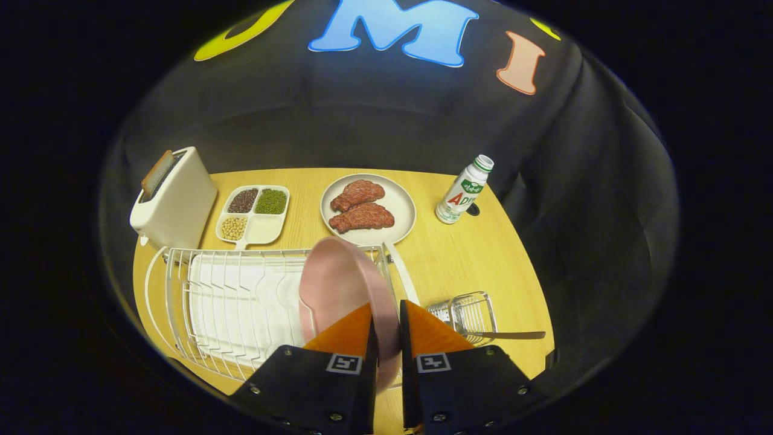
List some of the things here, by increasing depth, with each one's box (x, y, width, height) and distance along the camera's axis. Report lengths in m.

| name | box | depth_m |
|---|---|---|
| white divided dish | [216, 185, 74, 65] | 0.317 |
| white bottle | [435, 155, 59, 69] | 0.362 |
| cooked steak | [329, 202, 65, 32] | 0.392 |
| cooked steak | [330, 179, 55, 32] | 0.430 |
| white plate | [320, 173, 96, 73] | 0.453 |

